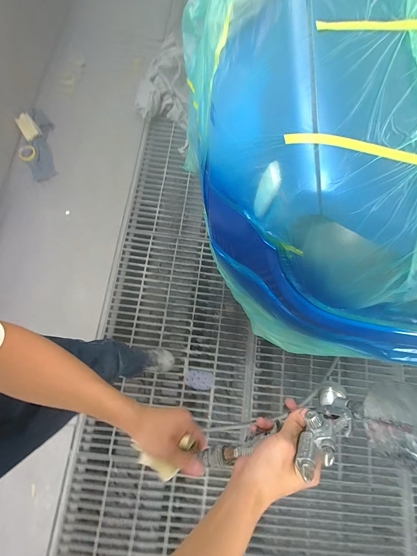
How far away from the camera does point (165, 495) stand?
3.393 feet

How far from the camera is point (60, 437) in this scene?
1.088m

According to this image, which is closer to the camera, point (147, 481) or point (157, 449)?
point (157, 449)

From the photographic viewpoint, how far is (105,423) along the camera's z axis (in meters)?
1.115

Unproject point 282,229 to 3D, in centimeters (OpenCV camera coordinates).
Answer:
(15.9, -10.3, 49.0)

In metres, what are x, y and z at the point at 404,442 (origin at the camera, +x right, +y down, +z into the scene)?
(0.194, 0.162, 0.220)

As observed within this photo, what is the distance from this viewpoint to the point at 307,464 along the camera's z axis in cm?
26.9

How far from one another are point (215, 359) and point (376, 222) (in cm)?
100.9

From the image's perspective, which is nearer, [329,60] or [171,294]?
[329,60]

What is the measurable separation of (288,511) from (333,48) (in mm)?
1624

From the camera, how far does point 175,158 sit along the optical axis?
57.01 inches

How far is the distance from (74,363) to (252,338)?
3.297 feet

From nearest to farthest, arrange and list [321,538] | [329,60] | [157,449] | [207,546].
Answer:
1. [207,546]
2. [157,449]
3. [329,60]
4. [321,538]

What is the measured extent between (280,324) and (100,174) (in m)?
1.422

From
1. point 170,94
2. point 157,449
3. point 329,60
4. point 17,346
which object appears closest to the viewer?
point 17,346

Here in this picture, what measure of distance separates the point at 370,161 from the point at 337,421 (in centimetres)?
38.4

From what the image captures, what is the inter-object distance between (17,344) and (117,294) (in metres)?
0.976

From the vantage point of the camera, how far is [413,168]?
0.347 m

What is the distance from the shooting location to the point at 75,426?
1.106 m

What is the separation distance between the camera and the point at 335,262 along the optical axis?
457 millimetres

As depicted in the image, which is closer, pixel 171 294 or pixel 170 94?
pixel 171 294

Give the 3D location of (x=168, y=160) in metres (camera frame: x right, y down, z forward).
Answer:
(-0.243, -0.728, 1.451)

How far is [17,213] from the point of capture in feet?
4.279
